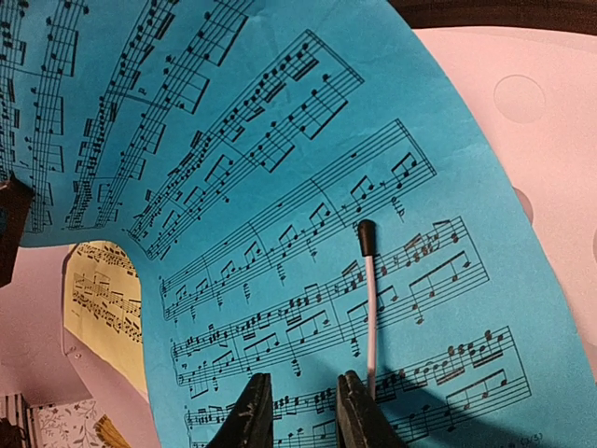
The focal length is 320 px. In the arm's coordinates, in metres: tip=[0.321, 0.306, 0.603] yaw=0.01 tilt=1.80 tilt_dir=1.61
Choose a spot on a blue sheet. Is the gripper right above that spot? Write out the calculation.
Blue sheet: at (220, 137)
Going straight down, the gripper lands at: (304, 384)
Error right in the picture ≈ -0.039 m
Error up in the picture ≈ 0.032 m
Picture right, in the arm's axes = (cos(yaw), sin(yaw)) = (cos(0.01), sin(0.01)) = (1.000, 0.010)
Picture up, in the arm's axes = (-sin(yaw), cos(yaw)) = (-0.010, 1.000)
Move = error right × picture right + error up × picture up = -0.039 × (1.000, 0.010) + 0.032 × (-0.010, 1.000) = (-0.039, 0.032) m
Target = tip + move = (0.321, 0.306) + (-0.039, 0.032) = (0.282, 0.338) m
Distance to move = √((-0.039)² + 0.032²) = 0.050 m
Lined up (within 0.02 m)? 0.050 ≥ 0.02, so no
